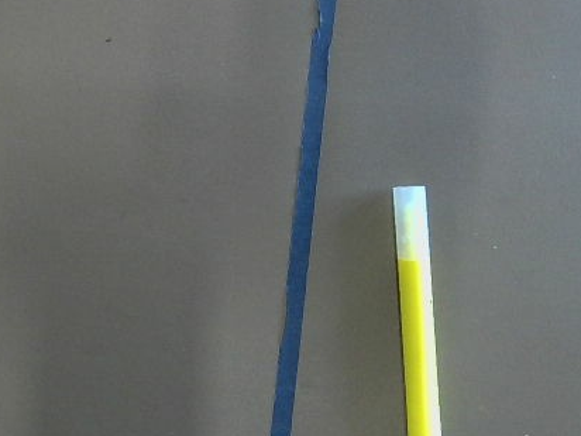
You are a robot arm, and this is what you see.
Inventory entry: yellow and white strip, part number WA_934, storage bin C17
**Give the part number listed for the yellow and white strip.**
The part number listed is WA_934.

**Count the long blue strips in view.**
One blue strip

**In this picture, how far from the camera is the yellow pen at (418,319)?**
33.3 centimeters

**Find the distance between point (284,421) and the camera.**
34.2 centimeters

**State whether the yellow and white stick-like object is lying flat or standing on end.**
Lying flat

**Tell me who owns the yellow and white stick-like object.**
I can't tell from the photo who owns it.

